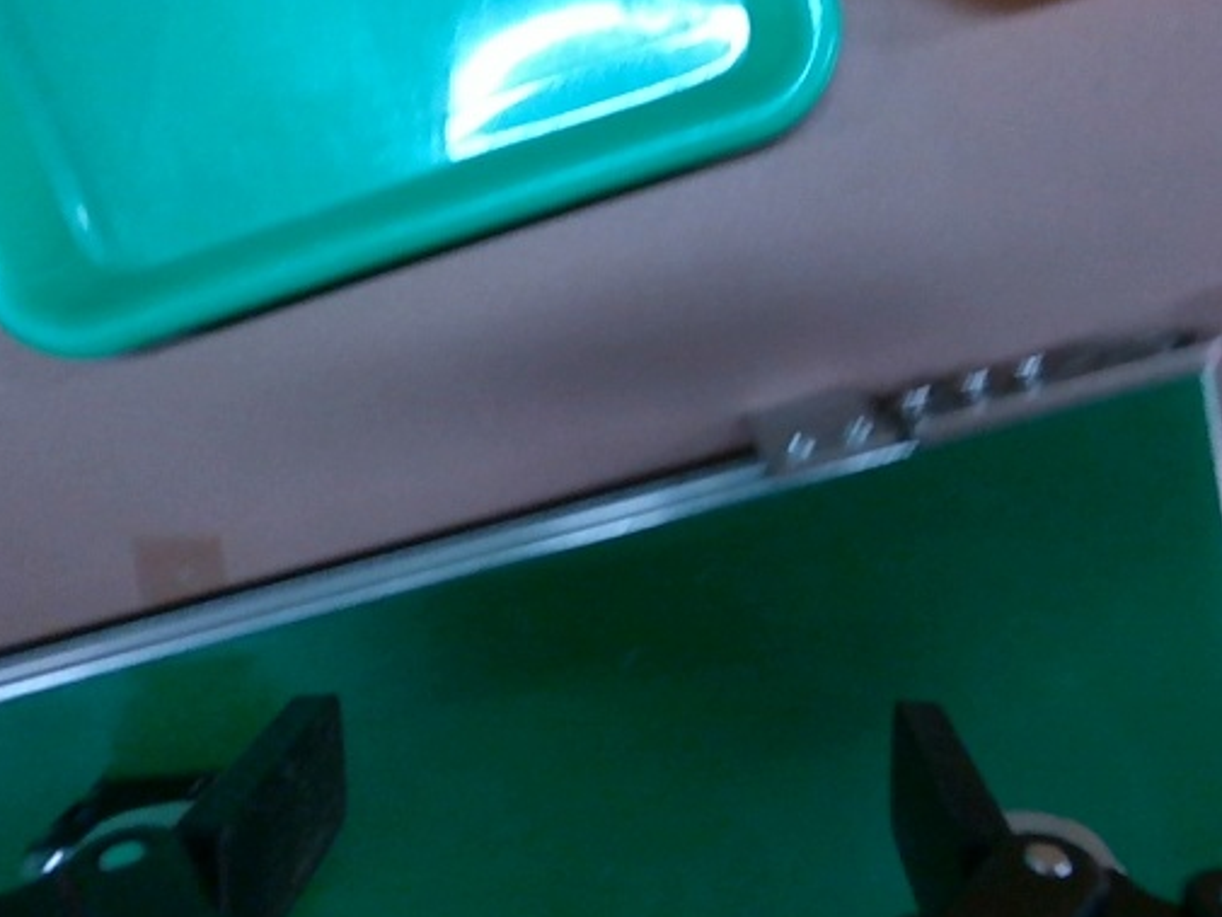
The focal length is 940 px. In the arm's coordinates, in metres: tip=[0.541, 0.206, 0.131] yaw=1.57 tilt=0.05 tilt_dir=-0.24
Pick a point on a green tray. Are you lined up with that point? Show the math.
Green tray: pixel (250, 54)
Where the gripper would land: (644, 585)
Error right in the image ≈ -0.115 m
Error up in the image ≈ 0.138 m
Image right, in the arm's axes = (cos(yaw), sin(yaw)) = (cos(1.57), sin(1.57)) = (0.001, 1.000)
Image up, in the arm's axes = (-sin(yaw), cos(yaw)) = (-1.000, 0.001)
Move = error right * image right + error up * image up = -0.115 * (0.001, 1.000) + 0.138 * (-1.000, 0.001) = (-0.138, -0.115) m
Goal = tip + move = (0.541, 0.206) + (-0.138, -0.115) = (0.403, 0.091) m
Length of the move = sqrt((-0.138)^2 + (-0.115)^2) = 0.180 m
Lined up (within 0.02 m)? 0.180 >= 0.02, so no
